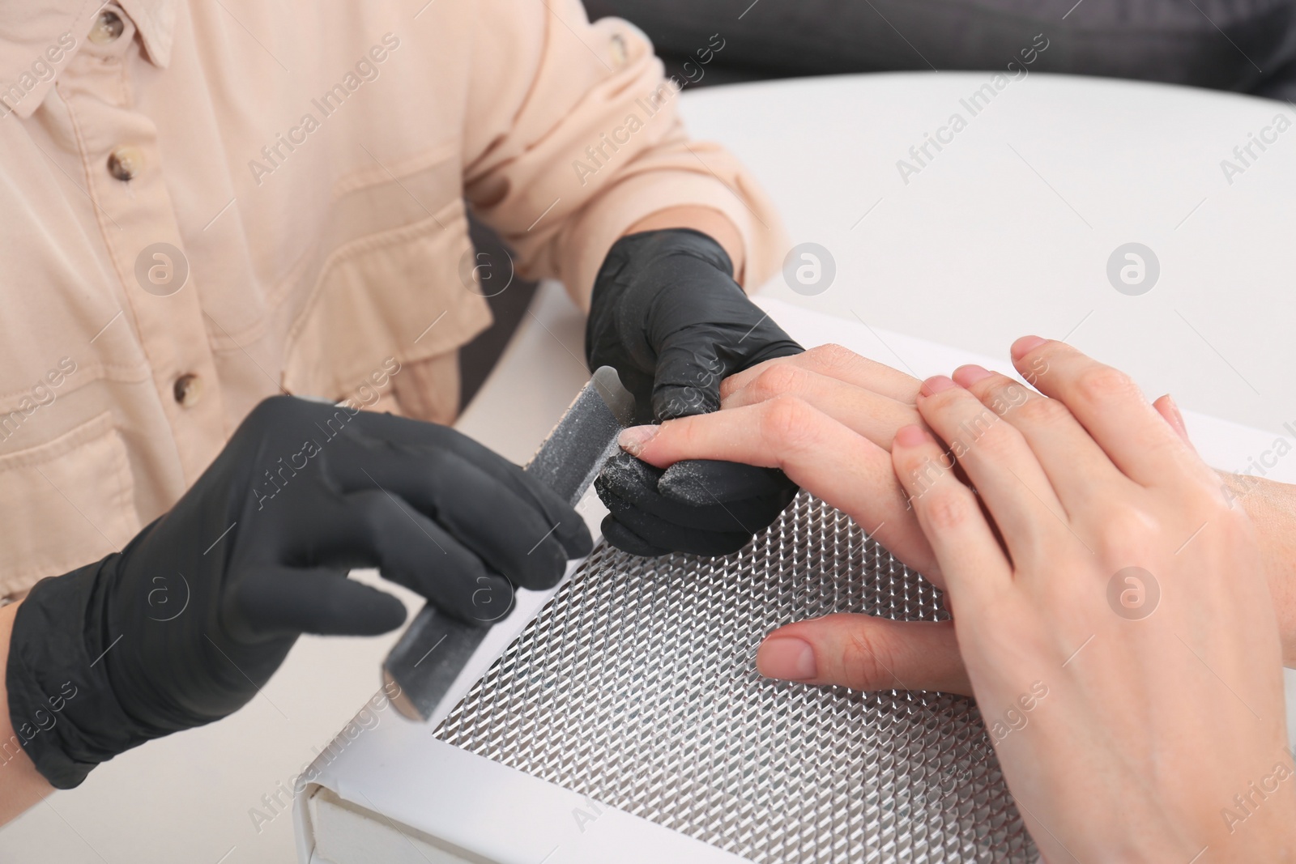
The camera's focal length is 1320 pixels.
Give the 3D distance separating the black nitrile glove at 679,376 and the nail file at 567,478. [metres]
0.103 m.
In terms of distance to the camera, which is greater: the nail file or the black nitrile glove at 679,376?
The black nitrile glove.
Does the black nitrile glove at 679,376 stretch wider than 0.04 m? True or false?
True.
